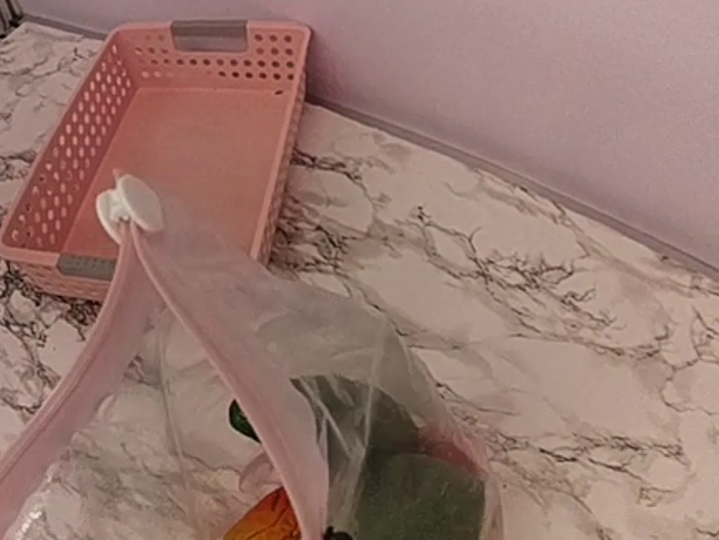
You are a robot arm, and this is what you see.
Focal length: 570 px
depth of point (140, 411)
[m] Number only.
0.394
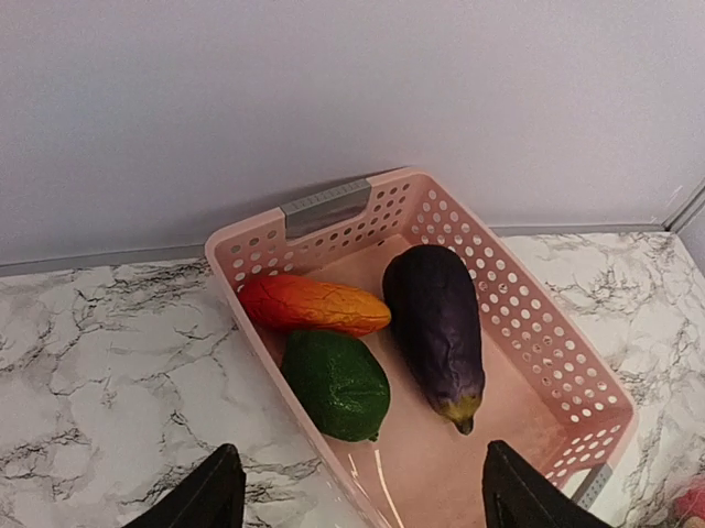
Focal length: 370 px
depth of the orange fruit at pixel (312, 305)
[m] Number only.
0.255
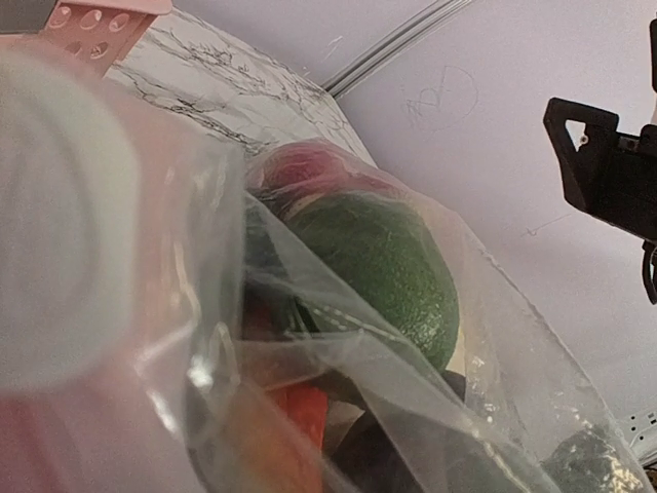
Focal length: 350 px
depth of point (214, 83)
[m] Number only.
0.284
